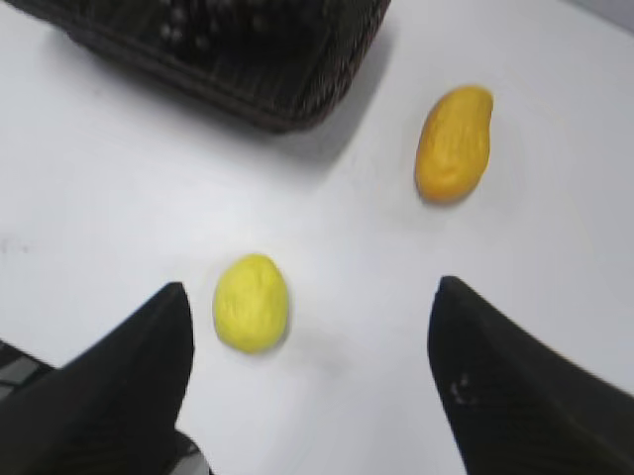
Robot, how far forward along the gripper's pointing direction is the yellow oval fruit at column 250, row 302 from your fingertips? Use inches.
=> 8.7
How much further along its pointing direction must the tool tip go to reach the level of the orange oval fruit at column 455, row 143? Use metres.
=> 0.311
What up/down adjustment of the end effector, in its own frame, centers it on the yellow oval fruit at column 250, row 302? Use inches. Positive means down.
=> 5.6
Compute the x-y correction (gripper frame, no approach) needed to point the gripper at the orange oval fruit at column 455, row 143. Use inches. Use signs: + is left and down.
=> -5.1, 1.7
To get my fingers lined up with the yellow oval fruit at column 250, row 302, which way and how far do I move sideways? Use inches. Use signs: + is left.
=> 1.8
